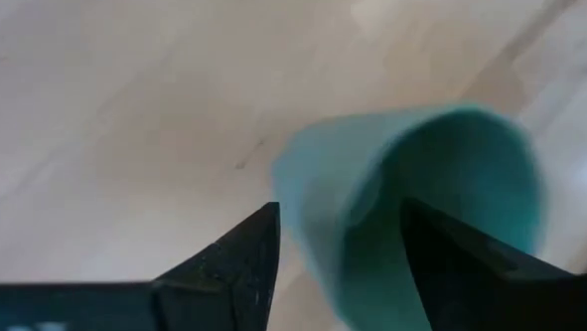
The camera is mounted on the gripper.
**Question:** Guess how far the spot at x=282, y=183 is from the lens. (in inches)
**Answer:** About 7.0 in.

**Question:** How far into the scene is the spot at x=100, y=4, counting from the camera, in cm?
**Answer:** About 14.3 cm.

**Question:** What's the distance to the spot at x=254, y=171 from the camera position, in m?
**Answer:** About 0.178 m.

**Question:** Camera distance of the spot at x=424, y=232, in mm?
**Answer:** About 84 mm.

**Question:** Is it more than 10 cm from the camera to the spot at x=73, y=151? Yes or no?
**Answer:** Yes.

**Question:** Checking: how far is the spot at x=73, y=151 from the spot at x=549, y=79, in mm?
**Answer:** About 320 mm.

